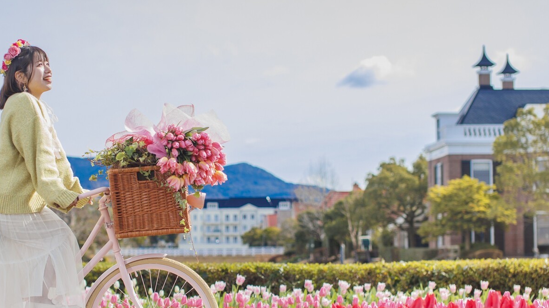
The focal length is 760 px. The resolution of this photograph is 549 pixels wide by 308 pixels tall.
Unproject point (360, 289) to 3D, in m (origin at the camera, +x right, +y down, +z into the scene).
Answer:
(0.75, 1.18, 6.64)

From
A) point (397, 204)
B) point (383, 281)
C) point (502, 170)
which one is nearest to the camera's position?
point (383, 281)

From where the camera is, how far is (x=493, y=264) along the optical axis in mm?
8772

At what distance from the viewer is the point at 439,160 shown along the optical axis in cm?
3537

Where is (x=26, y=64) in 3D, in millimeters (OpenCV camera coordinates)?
(-1409, -512, 4222)

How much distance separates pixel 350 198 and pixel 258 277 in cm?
2629

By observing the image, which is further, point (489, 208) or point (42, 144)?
point (489, 208)

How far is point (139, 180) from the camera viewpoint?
154 inches

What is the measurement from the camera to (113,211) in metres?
3.87

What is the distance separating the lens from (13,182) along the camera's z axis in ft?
13.4

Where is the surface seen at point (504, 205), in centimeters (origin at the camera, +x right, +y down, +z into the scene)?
(798, 179, 2677)

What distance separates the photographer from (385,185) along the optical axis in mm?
34084

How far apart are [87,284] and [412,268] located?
3.94m

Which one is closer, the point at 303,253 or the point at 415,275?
the point at 415,275

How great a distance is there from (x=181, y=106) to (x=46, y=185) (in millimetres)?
819

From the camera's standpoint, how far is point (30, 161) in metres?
3.96

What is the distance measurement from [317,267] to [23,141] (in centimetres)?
529

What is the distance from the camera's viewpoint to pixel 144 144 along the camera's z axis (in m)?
3.88

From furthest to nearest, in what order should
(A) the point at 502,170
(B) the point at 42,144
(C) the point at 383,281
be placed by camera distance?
(A) the point at 502,170, (C) the point at 383,281, (B) the point at 42,144

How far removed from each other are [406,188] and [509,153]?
834cm

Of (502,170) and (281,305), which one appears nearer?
(281,305)

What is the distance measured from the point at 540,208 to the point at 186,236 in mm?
23884

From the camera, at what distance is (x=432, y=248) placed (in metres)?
33.8
